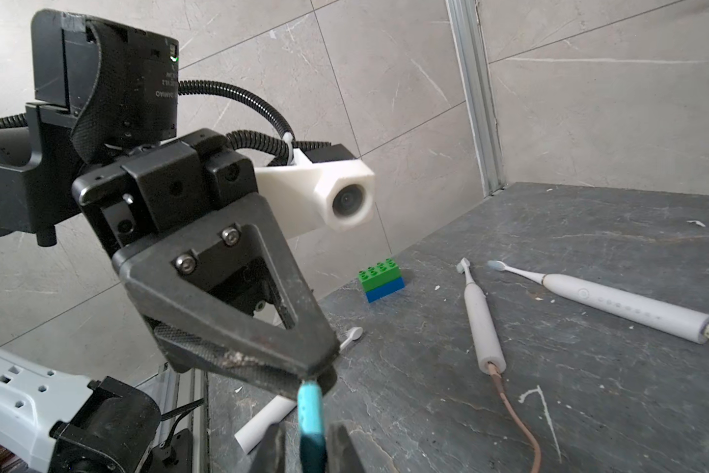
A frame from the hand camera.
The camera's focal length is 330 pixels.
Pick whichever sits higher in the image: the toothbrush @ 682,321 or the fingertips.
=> the toothbrush @ 682,321
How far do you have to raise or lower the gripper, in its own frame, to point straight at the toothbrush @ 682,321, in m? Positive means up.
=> -0.090
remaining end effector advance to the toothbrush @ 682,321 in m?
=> 0.168
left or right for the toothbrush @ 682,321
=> right
